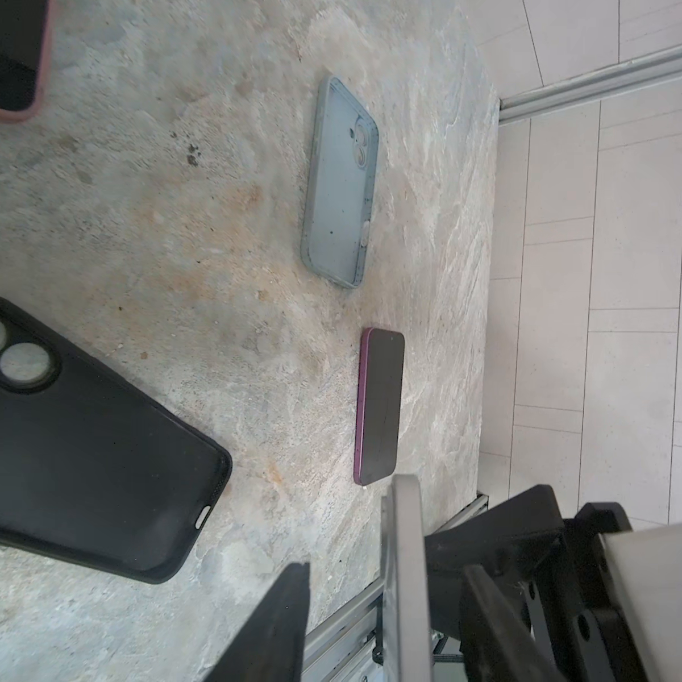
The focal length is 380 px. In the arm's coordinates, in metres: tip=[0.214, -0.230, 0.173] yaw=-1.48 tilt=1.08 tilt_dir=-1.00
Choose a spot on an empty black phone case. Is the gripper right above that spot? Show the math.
Empty black phone case: at (34, 436)
Spot straight below the gripper: (73, 473)
Gap right in the image ≈ -0.013 m
Gap up in the image ≈ 0.019 m
Image right, in the arm's axes = (cos(yaw), sin(yaw)) = (cos(-1.48), sin(-1.48)) = (0.091, -0.996)
Image up, in the arm's axes = (-sin(yaw), cos(yaw)) = (0.996, 0.091)
Move = gap right × image right + gap up × image up = -0.013 × (0.091, -0.996) + 0.019 × (0.996, 0.091) = (0.018, 0.015) m
Target = tip + move = (0.214, -0.230) + (0.018, 0.015) = (0.232, -0.215) m
Distance to move = √(0.018² + 0.015²) = 0.023 m
Lined up (within 0.02 m)? 0.023 ≥ 0.02, so no
